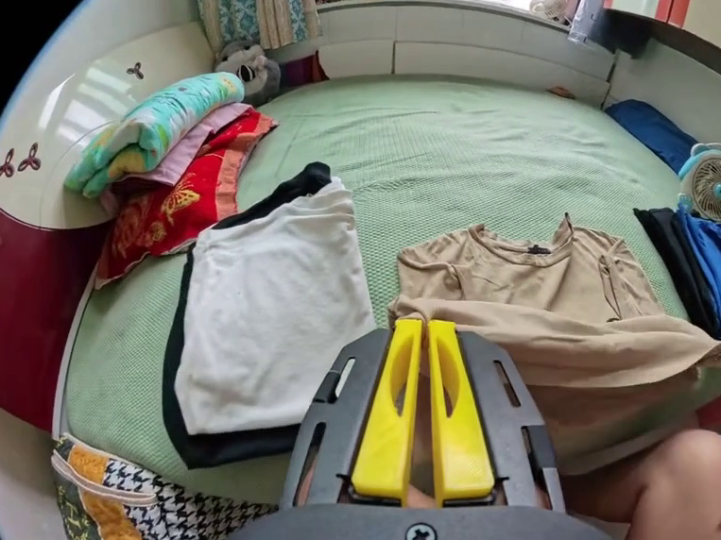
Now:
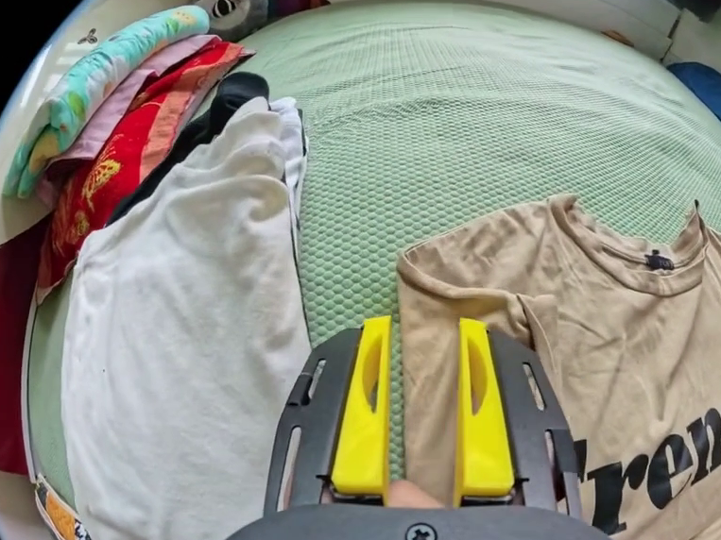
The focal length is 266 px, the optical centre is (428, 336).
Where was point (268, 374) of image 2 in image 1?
[349, 283]
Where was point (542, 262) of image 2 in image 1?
[464, 254]
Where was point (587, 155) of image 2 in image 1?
[496, 201]
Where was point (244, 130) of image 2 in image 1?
[339, 195]
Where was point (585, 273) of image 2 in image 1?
[488, 258]
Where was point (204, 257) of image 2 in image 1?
[318, 242]
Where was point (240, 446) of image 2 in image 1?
[329, 316]
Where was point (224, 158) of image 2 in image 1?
[327, 206]
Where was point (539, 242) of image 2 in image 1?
[462, 246]
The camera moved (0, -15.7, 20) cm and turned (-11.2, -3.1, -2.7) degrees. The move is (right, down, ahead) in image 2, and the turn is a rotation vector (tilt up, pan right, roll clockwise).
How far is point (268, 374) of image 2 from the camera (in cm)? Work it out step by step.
In image 1: (349, 283)
Lens distortion: too large to triangulate
Depth by eye ≈ 11.9 cm
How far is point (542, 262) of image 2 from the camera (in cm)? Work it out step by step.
In image 1: (464, 254)
Lens distortion: too large to triangulate
Depth by eye ≈ 19.9 cm
